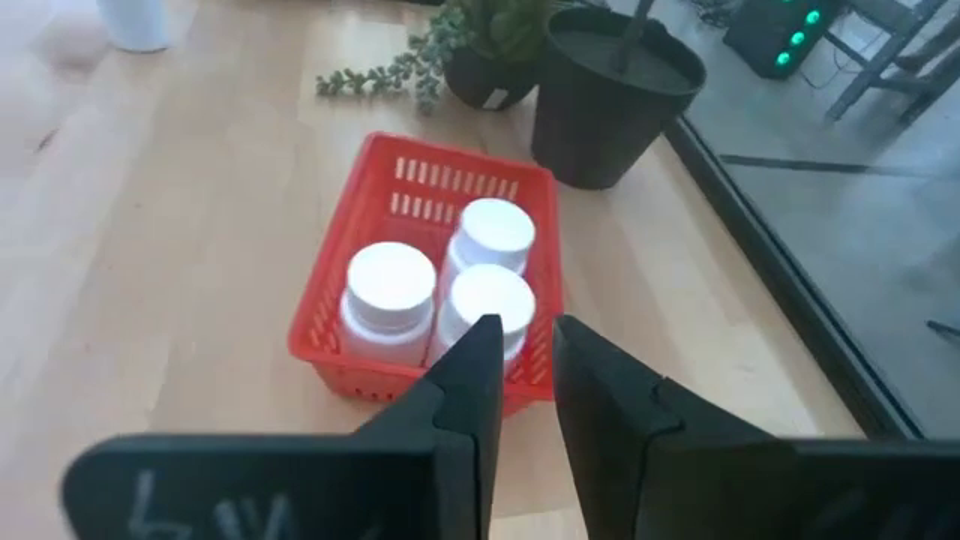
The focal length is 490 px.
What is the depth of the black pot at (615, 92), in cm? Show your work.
Physical span ≈ 10.3 cm
Edge pixels: (546, 36), (655, 137)
Apparent span = √((655 − 546)² + (137 − 36)²) = 149 px
Distance = focal length × physical span ÷ apparent span = 490 × 10.3 ÷ 149 = 33.9 cm
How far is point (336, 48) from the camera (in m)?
0.45
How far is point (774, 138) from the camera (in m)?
2.45
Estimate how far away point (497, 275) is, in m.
0.21
